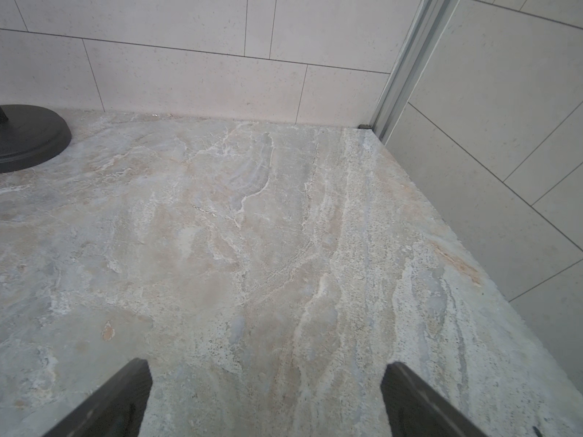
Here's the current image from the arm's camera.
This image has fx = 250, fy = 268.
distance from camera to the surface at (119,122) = 340 mm.
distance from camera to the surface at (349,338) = 189 mm.
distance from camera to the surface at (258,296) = 197 mm.
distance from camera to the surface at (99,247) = 198 mm.
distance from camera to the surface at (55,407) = 124 mm.
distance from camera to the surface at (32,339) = 143 mm.
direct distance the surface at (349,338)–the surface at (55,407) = 192 mm.
